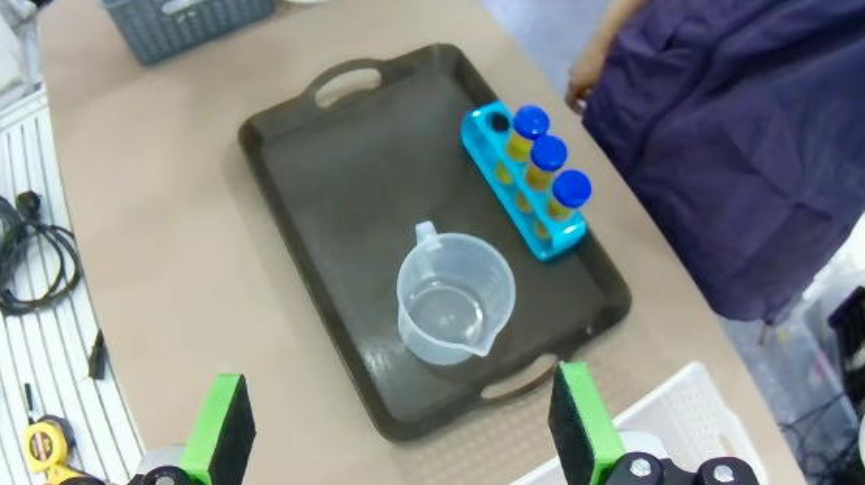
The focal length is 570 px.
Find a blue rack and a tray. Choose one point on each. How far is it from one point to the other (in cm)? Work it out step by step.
Blue rack: at (487, 126), depth ~ 58.2 cm
Tray: at (358, 168), depth ~ 61.9 cm
Offset across the image ~ 14.3 cm
Depth offset = 61.9 - 58.2 = 3.7 cm
Straight-line distance = sqrt(offset across the image**2 + depth offset**2) = sqrt(14.3**2 + 3.7**2) = 14.8 cm
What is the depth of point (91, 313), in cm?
68.6
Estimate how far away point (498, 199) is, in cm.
60.3
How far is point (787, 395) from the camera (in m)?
1.34
